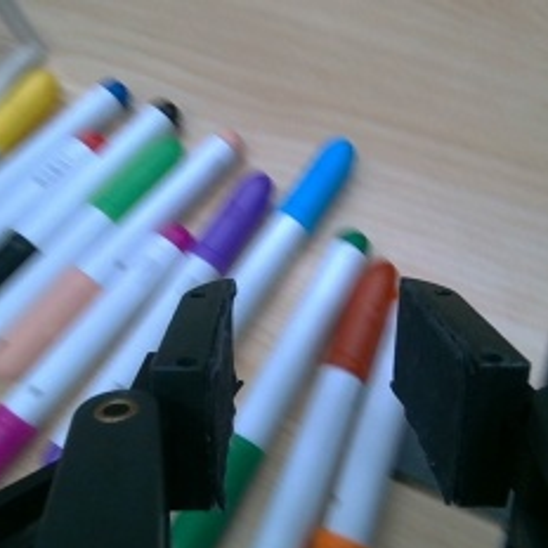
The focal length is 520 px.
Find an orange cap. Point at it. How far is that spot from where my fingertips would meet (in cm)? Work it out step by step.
Where the fingertips would meet: at (313, 313), depth ≈ 11.2 cm
Orange cap: at (367, 312), depth ≈ 18.8 cm
Ahead = object depth - fingertip depth = 18.8 - 11.2 = 7.6 cm
Right of the fingertips ≈ 2.6 cm
Down from the fingertips ≈ 0.4 cm
Straight-line distance = √(ahead² + right² + down²) = √(7.6² + 2.6² + 0.4²) = 8.0 cm
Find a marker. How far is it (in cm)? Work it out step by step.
Pixel: (289, 520)
Edge pixels: (308, 410), (348, 425)
Size in pixels = √((348 - 308)² + (425 - 410)²) = 43 px
Actual size ≈ 1.4 cm
Depth = focal length · actual size / size in pixels = 520 · 1.4 / 43 = 16.9 cm
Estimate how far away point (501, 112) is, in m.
0.239
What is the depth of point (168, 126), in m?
0.231
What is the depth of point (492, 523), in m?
0.163
